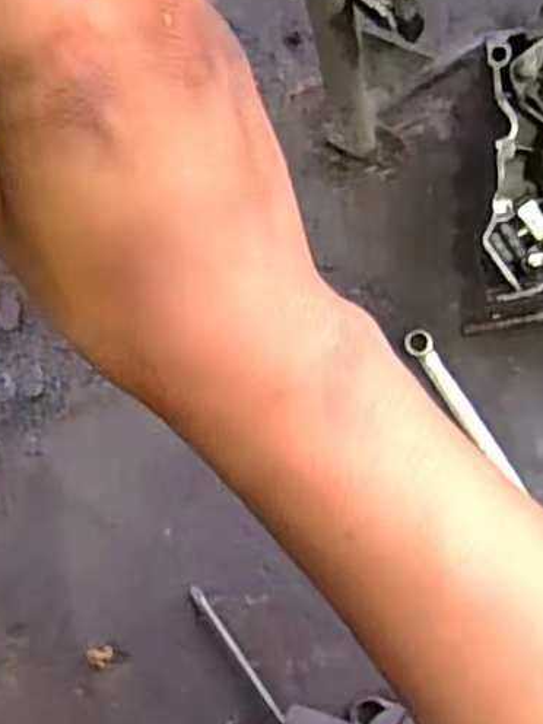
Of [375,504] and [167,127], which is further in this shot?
[375,504]

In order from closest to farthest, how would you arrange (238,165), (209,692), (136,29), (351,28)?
(136,29), (238,165), (351,28), (209,692)

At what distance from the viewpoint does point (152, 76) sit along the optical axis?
17.1cm

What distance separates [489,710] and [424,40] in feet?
1.318

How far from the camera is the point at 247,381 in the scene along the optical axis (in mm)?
195

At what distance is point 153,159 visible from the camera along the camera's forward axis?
0.576 ft

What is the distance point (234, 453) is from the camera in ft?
0.667

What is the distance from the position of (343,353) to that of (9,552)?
13.47 inches

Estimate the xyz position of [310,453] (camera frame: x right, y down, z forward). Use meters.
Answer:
(0.010, 0.022, 0.197)

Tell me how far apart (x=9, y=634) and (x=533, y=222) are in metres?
0.378

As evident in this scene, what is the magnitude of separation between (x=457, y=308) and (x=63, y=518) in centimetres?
25.5

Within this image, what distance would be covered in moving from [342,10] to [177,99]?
0.245 metres

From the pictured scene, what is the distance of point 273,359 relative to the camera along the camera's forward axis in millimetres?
197

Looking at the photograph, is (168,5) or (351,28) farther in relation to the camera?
(351,28)

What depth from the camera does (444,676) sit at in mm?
200

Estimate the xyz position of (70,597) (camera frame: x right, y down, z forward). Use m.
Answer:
(-0.113, 0.134, 0.476)

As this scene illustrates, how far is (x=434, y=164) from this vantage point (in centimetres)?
48.3

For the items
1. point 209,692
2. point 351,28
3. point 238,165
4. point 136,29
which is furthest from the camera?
point 209,692

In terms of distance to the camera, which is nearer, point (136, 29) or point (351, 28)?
point (136, 29)

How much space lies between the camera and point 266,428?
0.197 meters

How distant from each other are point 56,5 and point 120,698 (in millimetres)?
401

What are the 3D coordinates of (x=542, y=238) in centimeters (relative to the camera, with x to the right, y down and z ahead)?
(15.1, -6.9, 44.8)

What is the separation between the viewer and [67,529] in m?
0.478
